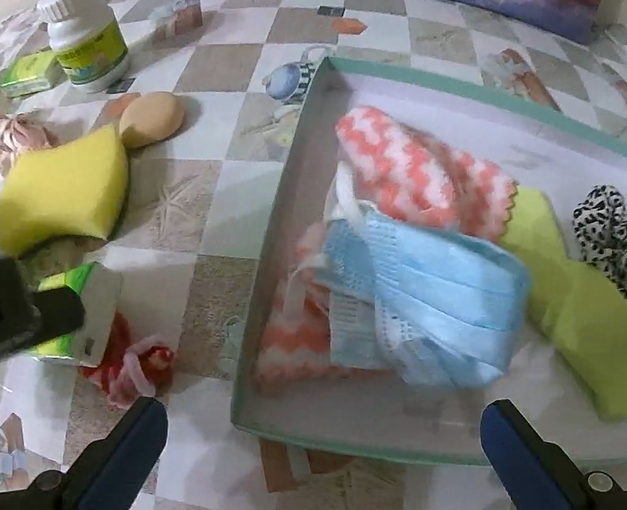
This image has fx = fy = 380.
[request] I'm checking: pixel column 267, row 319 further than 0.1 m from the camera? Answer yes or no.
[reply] Yes.
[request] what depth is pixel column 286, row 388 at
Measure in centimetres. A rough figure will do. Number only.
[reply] 17
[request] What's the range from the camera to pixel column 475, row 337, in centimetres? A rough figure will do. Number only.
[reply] 11
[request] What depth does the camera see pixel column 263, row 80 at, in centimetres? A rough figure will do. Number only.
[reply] 26
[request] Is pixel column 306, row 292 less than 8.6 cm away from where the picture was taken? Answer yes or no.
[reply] No.
